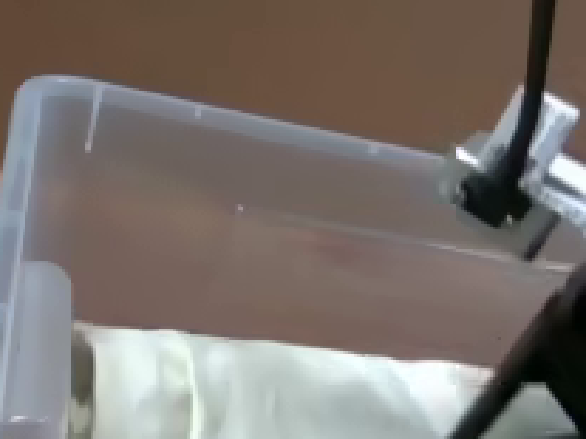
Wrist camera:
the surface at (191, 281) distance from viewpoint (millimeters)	411
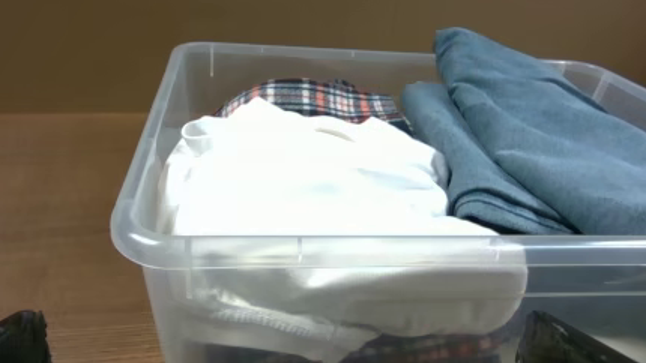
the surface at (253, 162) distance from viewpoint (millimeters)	255
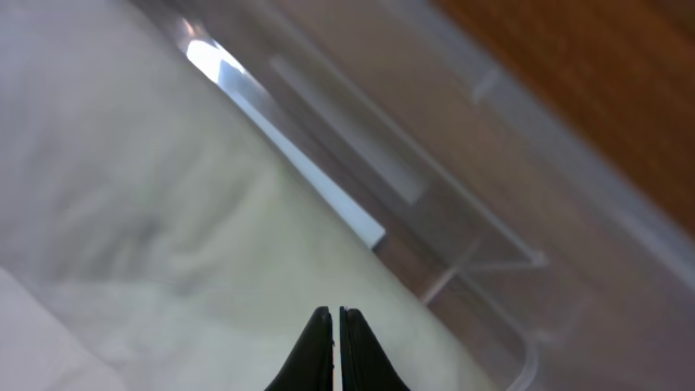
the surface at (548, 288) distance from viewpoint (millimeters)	216
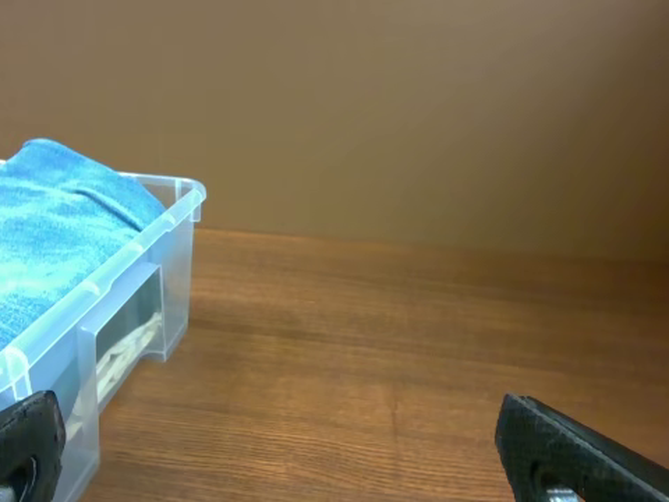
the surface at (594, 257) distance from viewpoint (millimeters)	654
